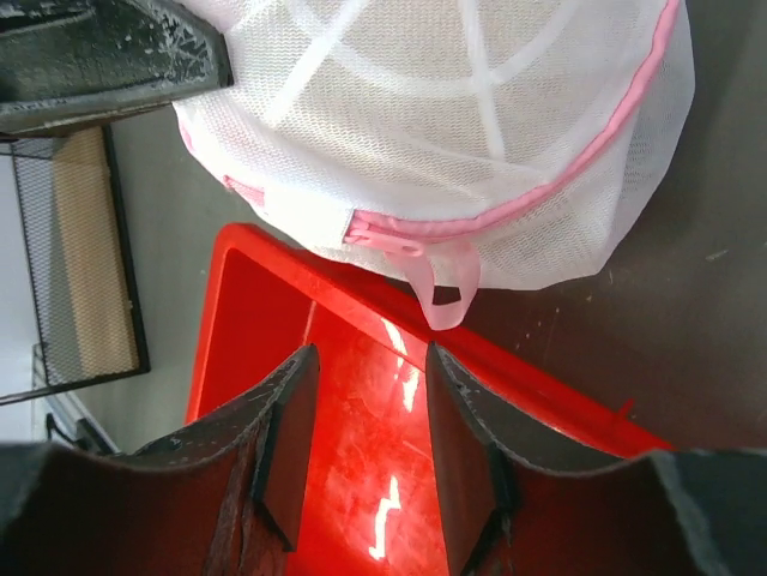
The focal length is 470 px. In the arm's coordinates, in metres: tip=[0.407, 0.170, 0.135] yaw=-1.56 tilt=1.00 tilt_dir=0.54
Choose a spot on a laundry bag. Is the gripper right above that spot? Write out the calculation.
Laundry bag: at (467, 144)
Going straight down, the gripper lands at: (516, 321)
Error right in the picture ≈ 0.027 m (measured parallel to the ground, though from here the point appears left of the landing spot)
Error up in the picture ≈ 0.065 m
Picture right, in the arm's axes = (cos(yaw), sin(yaw)) = (cos(-1.56), sin(-1.56)) = (0.011, -1.000)
Picture up, in the arm's axes = (-sin(yaw), cos(yaw)) = (1.000, 0.011)
Move = error right × picture right + error up × picture up = 0.027 × (0.011, -1.000) + 0.065 × (1.000, 0.011) = (0.065, -0.026) m
New position = tip + move = (0.407, 0.170) + (0.065, -0.026) = (0.472, 0.144) m
Distance to move = √(0.065² + (-0.026)²) = 0.070 m
Lined up (within 0.02 m)? 0.070 ≥ 0.02, so no
